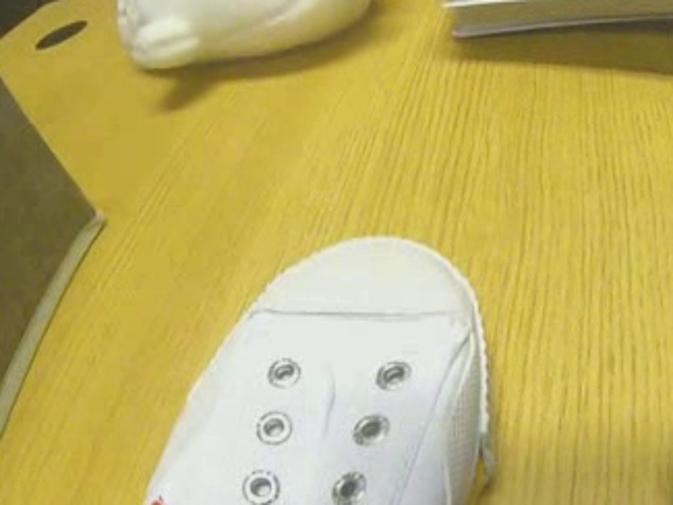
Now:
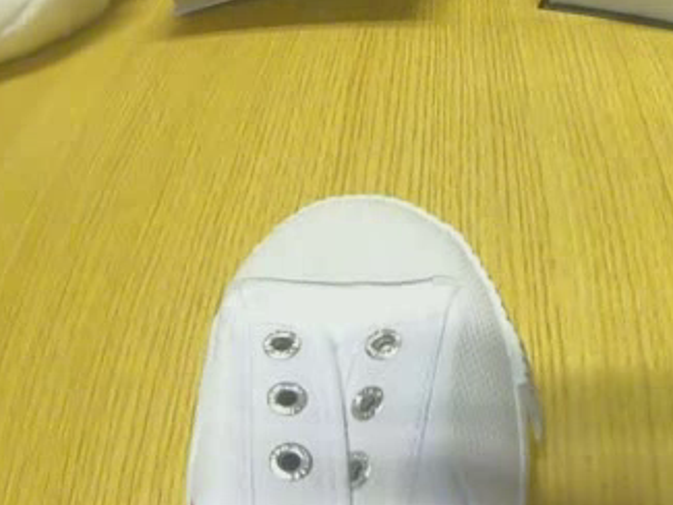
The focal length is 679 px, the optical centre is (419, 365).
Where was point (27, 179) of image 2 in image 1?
[319, 190]
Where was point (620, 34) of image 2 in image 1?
out of view
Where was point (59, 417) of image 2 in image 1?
hidden
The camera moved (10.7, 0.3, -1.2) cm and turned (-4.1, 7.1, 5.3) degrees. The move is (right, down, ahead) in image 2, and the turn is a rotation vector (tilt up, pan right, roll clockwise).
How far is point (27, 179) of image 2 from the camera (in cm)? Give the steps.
Same point in image 1: (319, 190)
Lens distortion: too large to triangulate
Depth ≈ 28.7 cm
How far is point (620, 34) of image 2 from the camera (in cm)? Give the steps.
Same point in image 1: out of view, so can't triangulate
Depth ≈ 28.3 cm
